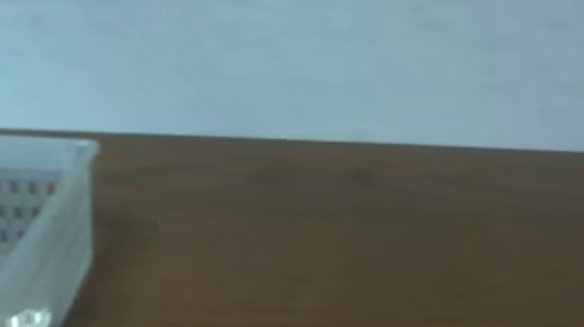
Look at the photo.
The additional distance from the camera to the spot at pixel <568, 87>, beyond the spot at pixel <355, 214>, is 0.093 metres.
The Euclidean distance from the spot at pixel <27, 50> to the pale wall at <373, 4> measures 0.336 metres.
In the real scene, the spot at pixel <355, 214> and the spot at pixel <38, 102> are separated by 0.346 metres, point to point.
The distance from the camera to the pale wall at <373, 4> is 0.549 metres.
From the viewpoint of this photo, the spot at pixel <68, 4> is 0.540 metres away.
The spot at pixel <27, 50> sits 0.559 metres from the camera.
